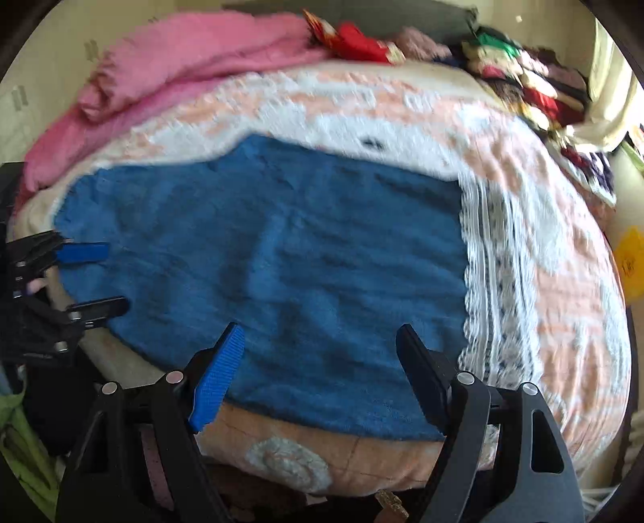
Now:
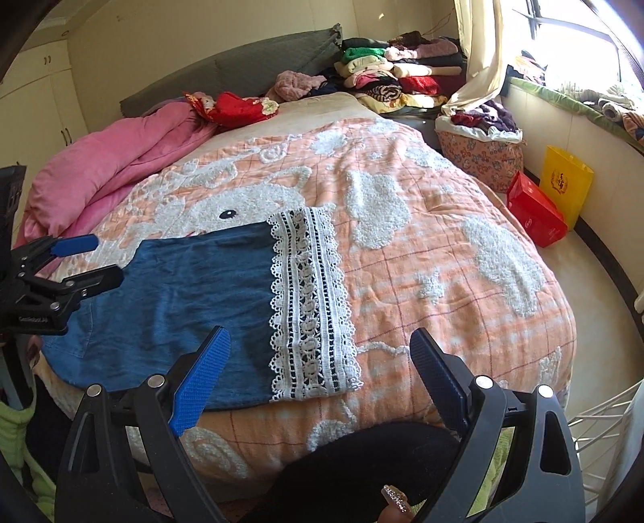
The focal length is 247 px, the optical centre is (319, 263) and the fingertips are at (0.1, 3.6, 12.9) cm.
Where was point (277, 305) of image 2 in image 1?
[472, 307]
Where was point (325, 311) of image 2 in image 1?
[526, 338]
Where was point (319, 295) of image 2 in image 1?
[520, 313]
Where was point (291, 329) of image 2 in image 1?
[489, 350]
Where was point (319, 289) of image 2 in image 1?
[519, 305]
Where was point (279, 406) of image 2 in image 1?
[430, 443]
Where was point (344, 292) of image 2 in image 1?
[535, 317]
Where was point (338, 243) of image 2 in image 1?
[526, 250]
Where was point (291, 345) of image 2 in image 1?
[487, 373]
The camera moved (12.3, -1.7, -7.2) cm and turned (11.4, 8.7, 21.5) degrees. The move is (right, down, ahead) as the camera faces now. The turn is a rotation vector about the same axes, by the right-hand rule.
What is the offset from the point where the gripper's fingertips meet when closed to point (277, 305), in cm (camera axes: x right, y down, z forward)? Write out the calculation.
In image 1: (472, 307)
Lens distortion: too large to triangulate
Depth by eye ≈ 21.6 cm
Right of the camera = (x − centre x) × depth ÷ focal length = (277 − 319) × 21.6 ÷ 247 = -3.7 cm
Down from the camera = (y − centre y) × depth ÷ focal length = (305 − 263) × 21.6 ÷ 247 = 3.7 cm
Offset = (right, down, depth) − fingertips = (-3.7, 3.7, 21.6) − (0.1, 3.6, 12.9) = (-3.8, 0.1, 8.7) cm
If I closed now, would that point be between the fingertips? no
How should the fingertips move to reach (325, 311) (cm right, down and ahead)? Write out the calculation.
In image 1: (526, 338)
Lens distortion: too large to triangulate
Depth by eye ≈ 19.6 cm
Right of the camera = (x − centre x) × depth ÷ focal length = (325 − 319) × 19.6 ÷ 247 = 0.5 cm
Down from the camera = (y − centre y) × depth ÷ focal length = (311 − 263) × 19.6 ÷ 247 = 3.8 cm
Offset = (right, down, depth) − fingertips = (0.5, 3.8, 19.6) − (0.1, 3.6, 12.9) = (0.4, 0.2, 6.7) cm
If I closed now, would that point be between the fingertips? no
